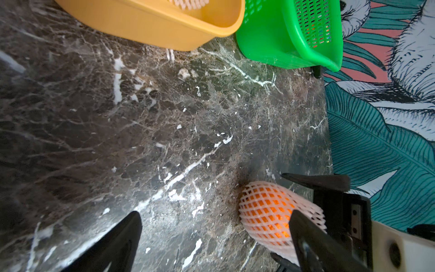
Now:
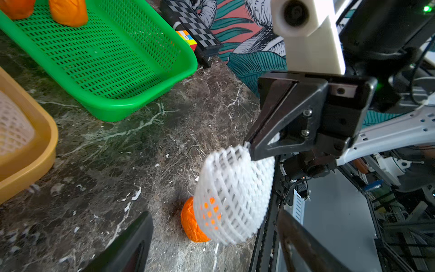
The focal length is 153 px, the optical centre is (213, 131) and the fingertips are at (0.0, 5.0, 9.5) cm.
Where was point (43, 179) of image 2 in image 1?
[179, 54]
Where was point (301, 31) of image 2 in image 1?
out of view
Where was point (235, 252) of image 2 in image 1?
[261, 267]
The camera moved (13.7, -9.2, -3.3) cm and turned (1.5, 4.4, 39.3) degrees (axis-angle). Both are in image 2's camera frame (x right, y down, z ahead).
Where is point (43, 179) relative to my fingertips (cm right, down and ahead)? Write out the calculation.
In image 1: (179, 54)
Lens distortion: small
Without the rotation = (179, 54) rotated by (-1.5, -4.4, -39.3) degrees = (127, 100)
Shift in x = 127 - 43 = 84 px
Pixels from centre = 127 - 213 = -86 px
Depth = (focal length × move right - pixels from centre × move ahead) / shift = (153 × 13.7 - (-86) × (-3.3)) / 84 = (2096.1 - 283.8) / 84 = 1812.3 / 84 = 21.6 cm
Right of the camera ≈ -24.2 cm
Down from the camera ≈ 6.4 cm
Offset = (right, down, depth) - fingertips = (-24.2, 6.4, 21.6) - (0.0, 5.0, 9.5) = (-24.2, 1.4, 12.1) cm
If I closed now, would that point be between the fingertips? no
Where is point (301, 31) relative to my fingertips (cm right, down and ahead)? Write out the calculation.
In image 1: out of view, so can't triangulate
Depth ≈ 12.2 cm
Right of the camera ≈ 7.0 cm
Down from the camera ≈ -7.5 cm
Offset = (right, down, depth) - fingertips = (7.0, -7.5, 12.2) - (0.0, 5.0, 9.5) = (7.0, -12.5, 2.7) cm
If I closed now, would that point be between the fingertips? no
